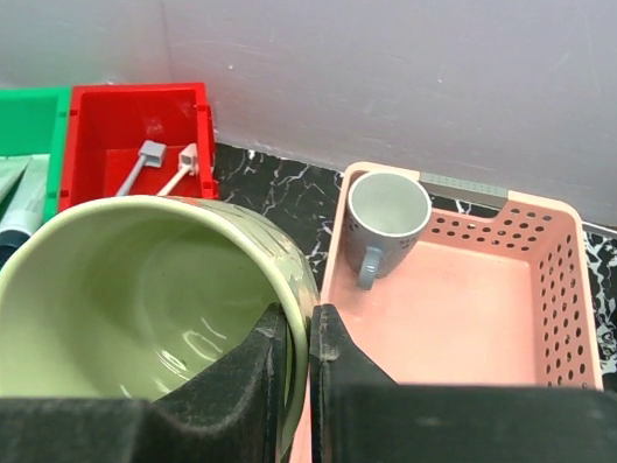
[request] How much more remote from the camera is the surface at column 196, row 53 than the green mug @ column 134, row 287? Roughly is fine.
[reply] 308 millimeters
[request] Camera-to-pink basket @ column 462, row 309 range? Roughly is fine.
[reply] 461 millimeters
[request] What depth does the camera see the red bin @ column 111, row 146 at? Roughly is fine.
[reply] 524 millimeters
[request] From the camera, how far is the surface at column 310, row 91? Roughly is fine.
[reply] 492 millimeters
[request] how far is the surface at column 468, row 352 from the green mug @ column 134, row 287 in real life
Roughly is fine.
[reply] 340 millimeters
